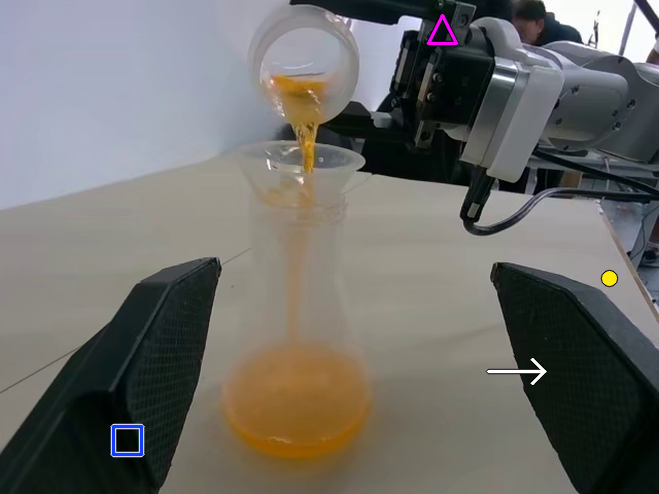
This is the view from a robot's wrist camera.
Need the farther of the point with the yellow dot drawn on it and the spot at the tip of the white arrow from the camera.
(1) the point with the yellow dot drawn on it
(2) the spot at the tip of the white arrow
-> 1
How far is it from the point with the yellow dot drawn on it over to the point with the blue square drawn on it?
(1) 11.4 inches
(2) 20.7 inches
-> 2
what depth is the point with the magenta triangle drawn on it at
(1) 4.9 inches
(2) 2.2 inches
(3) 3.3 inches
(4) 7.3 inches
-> 4
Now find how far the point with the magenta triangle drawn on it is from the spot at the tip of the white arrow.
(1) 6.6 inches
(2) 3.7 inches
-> 1
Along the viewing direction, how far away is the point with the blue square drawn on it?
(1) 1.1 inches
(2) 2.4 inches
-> 2
